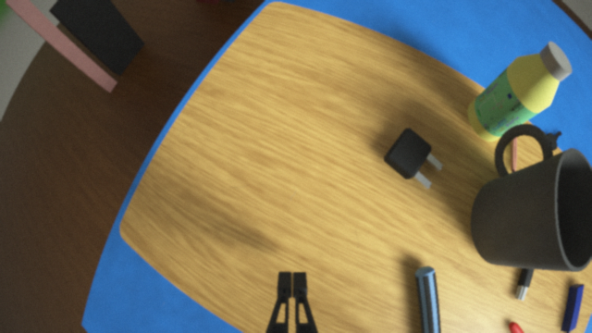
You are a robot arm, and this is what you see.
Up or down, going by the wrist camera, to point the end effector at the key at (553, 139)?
up

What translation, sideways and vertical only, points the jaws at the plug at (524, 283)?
right by 0.242m, down by 0.039m

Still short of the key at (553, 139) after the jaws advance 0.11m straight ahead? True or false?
false

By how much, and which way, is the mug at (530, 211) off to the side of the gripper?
right by 0.165m

